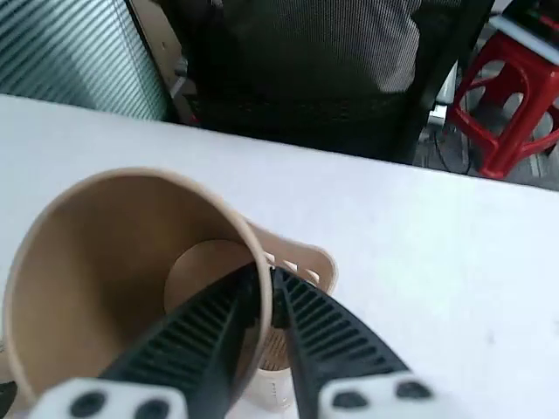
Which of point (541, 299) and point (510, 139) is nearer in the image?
point (541, 299)

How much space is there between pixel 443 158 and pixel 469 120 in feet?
0.507

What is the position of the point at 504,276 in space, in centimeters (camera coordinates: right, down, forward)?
(21.2, 6.5, 38.7)

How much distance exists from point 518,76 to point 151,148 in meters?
1.371

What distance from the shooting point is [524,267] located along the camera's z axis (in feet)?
1.289

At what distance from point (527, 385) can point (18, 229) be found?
51.3 cm

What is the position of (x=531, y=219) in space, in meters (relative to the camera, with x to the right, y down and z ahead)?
(0.261, 0.011, 0.424)

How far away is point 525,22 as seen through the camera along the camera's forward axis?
1.138 metres

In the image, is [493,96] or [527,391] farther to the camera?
[493,96]

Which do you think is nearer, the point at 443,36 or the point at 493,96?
the point at 443,36

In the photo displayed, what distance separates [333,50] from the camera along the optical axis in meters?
0.600

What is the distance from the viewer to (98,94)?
1.034 meters

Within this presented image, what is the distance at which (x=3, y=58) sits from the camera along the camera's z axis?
77.7 cm

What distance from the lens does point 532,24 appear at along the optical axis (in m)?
1.122

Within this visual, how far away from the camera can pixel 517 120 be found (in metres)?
1.229

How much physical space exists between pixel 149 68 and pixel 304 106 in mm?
695

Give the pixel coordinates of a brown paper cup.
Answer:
(113, 271)

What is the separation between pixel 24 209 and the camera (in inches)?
17.17
